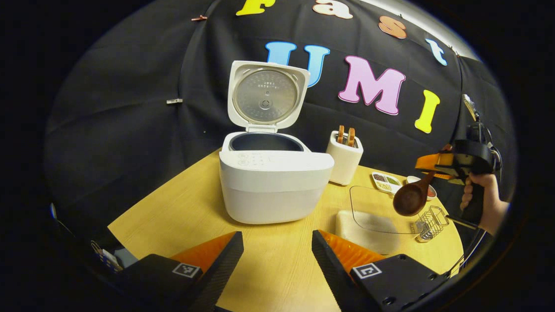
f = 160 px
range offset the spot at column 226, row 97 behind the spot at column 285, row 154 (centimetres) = 50
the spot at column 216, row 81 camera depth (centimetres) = 74
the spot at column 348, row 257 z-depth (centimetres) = 9
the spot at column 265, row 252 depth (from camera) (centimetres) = 27
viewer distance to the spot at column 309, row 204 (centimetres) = 31
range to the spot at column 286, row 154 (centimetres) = 28
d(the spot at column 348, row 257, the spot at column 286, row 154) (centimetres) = 22
